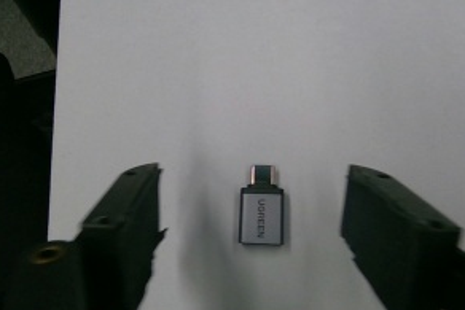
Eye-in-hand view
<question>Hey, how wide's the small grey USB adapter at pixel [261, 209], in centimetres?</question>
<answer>1.3 centimetres.</answer>
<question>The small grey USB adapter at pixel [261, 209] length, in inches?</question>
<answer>1.0 inches.</answer>
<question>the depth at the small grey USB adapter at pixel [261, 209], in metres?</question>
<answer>0.112 metres.</answer>
